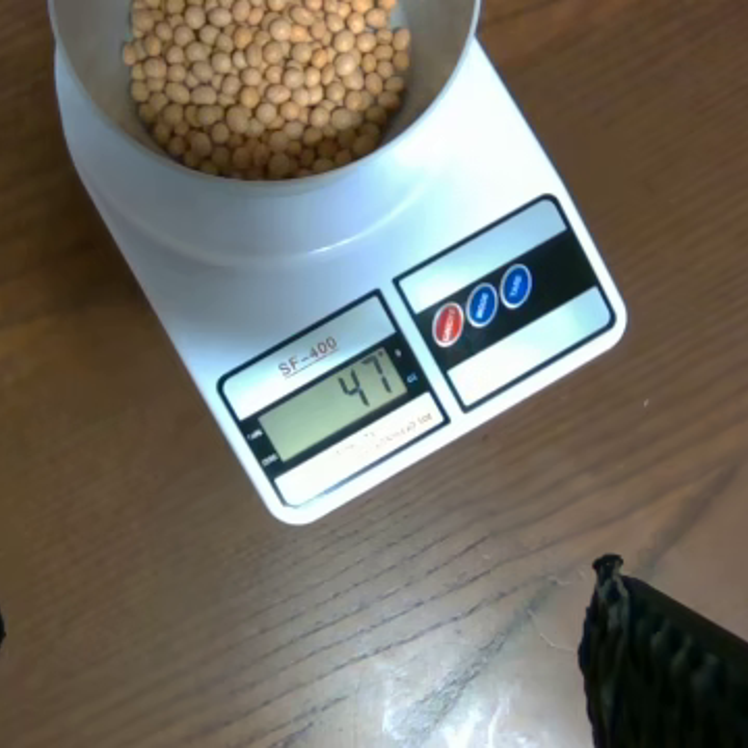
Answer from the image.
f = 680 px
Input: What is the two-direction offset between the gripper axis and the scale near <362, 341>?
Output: right: 0.9 inches / down: 1.0 inches
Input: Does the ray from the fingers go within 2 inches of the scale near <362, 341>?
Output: yes
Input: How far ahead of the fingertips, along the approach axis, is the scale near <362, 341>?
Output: around 6.0 inches
